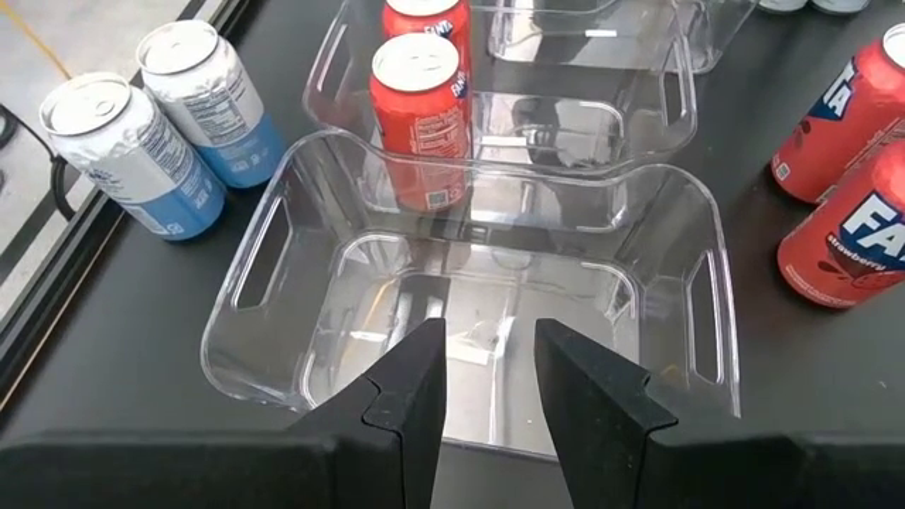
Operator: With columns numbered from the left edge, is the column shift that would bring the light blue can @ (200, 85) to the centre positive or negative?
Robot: positive
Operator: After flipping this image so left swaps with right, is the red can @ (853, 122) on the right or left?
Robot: left
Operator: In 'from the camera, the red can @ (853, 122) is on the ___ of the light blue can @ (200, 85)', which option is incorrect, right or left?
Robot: left
